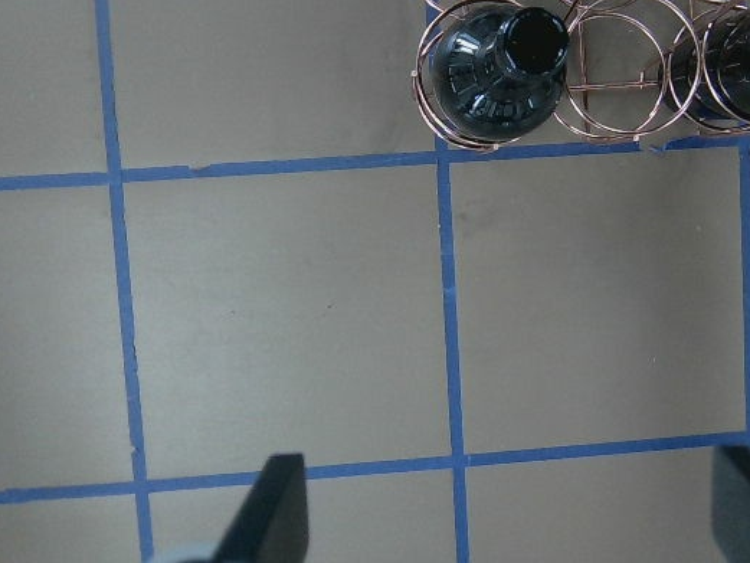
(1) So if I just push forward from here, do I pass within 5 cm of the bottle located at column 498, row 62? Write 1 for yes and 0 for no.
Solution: 0
